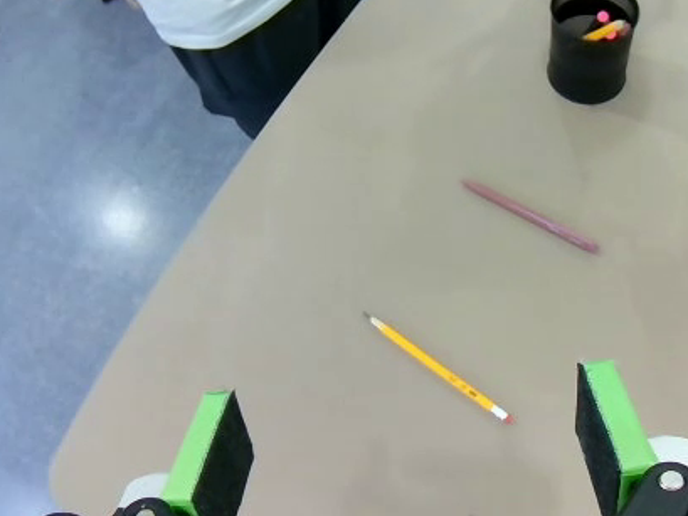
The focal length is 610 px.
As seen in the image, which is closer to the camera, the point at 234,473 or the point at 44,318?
the point at 234,473

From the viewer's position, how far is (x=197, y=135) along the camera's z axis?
1.910 metres

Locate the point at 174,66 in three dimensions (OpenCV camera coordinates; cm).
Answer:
(-61.5, -67.1, 204.7)

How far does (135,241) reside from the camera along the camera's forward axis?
72.37 inches

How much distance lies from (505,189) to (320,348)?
0.226 m

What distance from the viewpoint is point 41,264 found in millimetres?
1918

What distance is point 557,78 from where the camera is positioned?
552mm

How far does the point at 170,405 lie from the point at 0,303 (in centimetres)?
170.3

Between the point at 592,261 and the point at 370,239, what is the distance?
0.205 m

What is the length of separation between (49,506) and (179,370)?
1441 millimetres

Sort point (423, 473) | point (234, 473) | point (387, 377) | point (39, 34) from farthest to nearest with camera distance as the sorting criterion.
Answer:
point (39, 34)
point (387, 377)
point (423, 473)
point (234, 473)

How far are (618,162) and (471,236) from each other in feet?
0.522

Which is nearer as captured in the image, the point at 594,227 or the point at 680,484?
the point at 680,484

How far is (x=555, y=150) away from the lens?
1.813ft

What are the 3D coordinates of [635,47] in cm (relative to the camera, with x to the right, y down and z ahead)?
(30.5, -22.1, 56.7)

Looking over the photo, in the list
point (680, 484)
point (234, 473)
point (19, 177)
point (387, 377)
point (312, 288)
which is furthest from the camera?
point (19, 177)

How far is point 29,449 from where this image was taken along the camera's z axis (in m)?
1.702

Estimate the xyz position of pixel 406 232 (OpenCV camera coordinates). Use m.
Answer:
(0.058, -0.023, 0.566)

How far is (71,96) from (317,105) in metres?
1.887

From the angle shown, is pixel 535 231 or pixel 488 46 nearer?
pixel 535 231

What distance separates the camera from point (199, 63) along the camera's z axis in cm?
90.0

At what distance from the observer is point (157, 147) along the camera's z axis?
6.372 feet

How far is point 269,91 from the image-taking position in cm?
96.1
